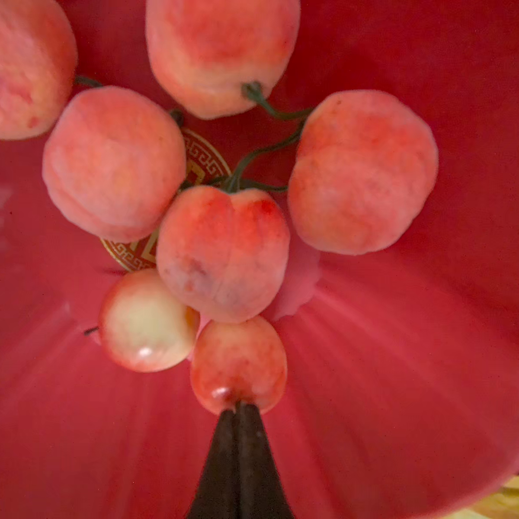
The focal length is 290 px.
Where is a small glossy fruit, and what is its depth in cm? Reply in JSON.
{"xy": [238, 364], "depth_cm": 9.5}
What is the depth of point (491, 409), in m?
0.08
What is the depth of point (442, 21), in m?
0.07
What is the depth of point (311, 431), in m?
0.11
